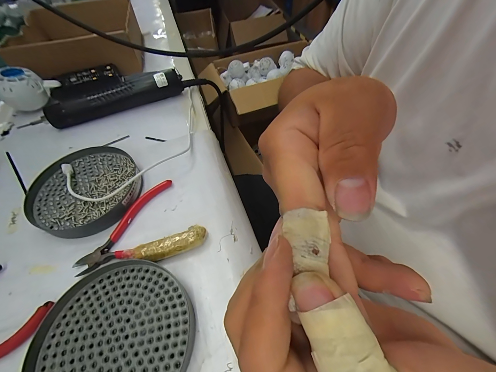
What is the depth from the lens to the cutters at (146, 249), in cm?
22.1
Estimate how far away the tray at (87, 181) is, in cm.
25.9
